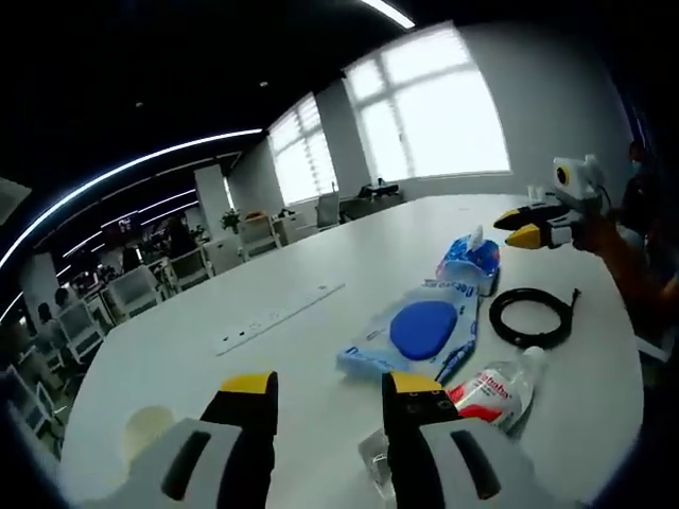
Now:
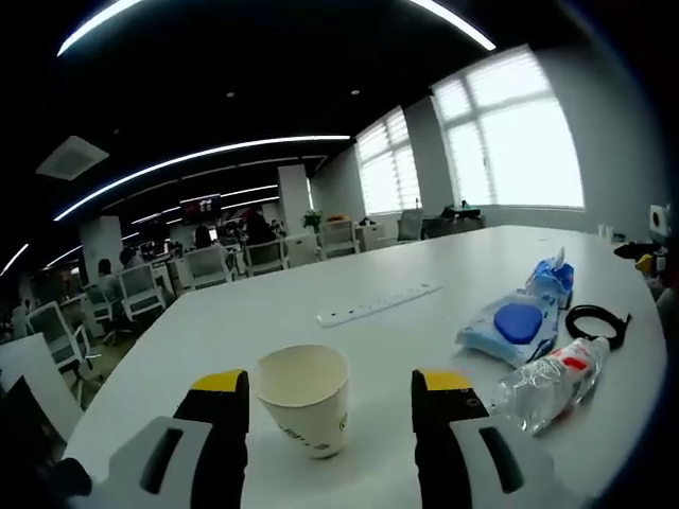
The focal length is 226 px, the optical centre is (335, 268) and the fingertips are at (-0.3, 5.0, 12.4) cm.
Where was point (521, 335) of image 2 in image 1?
[423, 349]
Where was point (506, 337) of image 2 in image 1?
[404, 354]
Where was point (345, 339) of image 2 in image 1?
[235, 367]
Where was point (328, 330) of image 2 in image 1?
[219, 358]
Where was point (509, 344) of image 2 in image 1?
[408, 363]
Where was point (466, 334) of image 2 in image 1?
[347, 360]
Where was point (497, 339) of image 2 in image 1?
[390, 361]
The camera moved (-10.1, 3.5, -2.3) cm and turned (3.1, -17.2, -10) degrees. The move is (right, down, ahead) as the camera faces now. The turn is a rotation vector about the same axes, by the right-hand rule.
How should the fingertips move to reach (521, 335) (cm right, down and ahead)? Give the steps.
Match in image 1: (423, 349)
Lens distortion: too large to triangulate
Estimated depth ≈ 20.5 cm
Right of the camera ≈ 23.9 cm
Down from the camera ≈ 8.6 cm
From the fingertips = (right, down, depth) − fingertips = (23.9, 8.6, 20.5) − (-0.3, 5.0, 12.4) = (24.2, 3.6, 8.1) cm
Between the fingers? no
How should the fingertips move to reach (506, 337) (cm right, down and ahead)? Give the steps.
Match in image 1: (404, 354)
Lens distortion: too large to triangulate
Estimated depth ≈ 21.6 cm
Right of the camera ≈ 21.9 cm
Down from the camera ≈ 8.9 cm
From the fingertips = (right, down, depth) − fingertips = (21.9, 8.9, 21.6) − (-0.3, 5.0, 12.4) = (22.2, 3.9, 9.2) cm
Between the fingers? no
